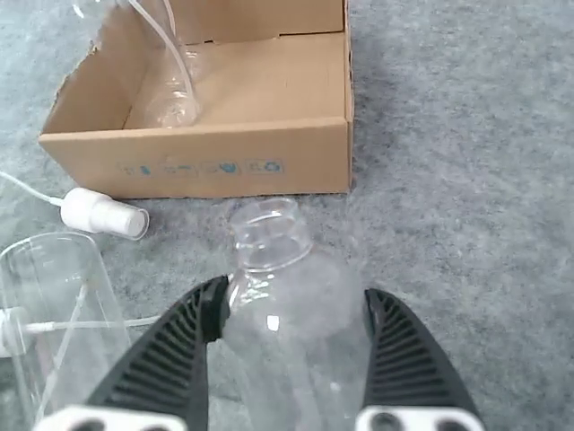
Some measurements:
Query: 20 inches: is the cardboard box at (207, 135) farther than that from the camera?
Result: No.
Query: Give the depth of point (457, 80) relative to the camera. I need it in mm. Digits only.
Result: 329
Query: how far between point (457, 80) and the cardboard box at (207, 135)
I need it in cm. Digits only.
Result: 21.9
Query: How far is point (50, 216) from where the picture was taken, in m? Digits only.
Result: 0.296
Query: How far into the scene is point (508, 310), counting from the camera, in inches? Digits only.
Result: 9.1
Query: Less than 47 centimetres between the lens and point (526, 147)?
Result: Yes.
